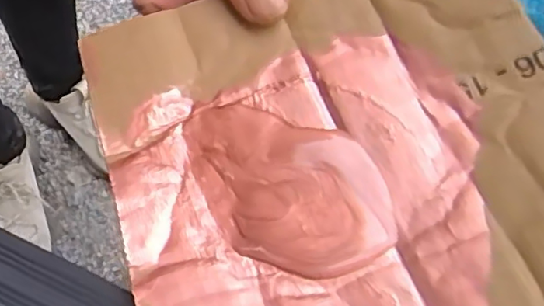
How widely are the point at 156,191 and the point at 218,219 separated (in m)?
0.025

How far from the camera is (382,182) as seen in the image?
21.0 centimetres

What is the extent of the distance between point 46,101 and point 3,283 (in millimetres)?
684

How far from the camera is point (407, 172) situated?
20.9cm

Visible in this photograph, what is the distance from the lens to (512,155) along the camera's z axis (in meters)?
0.204

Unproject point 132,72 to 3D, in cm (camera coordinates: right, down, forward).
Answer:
(-5.5, -3.2, 21.9)

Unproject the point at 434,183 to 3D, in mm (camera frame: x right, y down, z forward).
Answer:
(51, 10, 207)

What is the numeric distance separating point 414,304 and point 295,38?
0.105 metres

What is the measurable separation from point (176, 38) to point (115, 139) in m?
0.048

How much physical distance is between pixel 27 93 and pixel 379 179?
790mm

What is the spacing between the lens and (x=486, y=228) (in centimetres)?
19.9

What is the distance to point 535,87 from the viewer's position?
0.208m

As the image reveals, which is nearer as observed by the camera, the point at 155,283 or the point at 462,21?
the point at 155,283

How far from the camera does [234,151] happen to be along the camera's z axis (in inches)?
8.47

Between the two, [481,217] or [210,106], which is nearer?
[481,217]

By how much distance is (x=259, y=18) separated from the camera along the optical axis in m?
0.224

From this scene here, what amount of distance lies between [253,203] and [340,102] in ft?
0.161

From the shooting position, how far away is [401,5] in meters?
0.224

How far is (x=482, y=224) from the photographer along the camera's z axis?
0.656 feet

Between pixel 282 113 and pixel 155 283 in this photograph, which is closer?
pixel 155 283

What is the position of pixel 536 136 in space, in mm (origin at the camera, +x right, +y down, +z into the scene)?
(79, -5, 203)
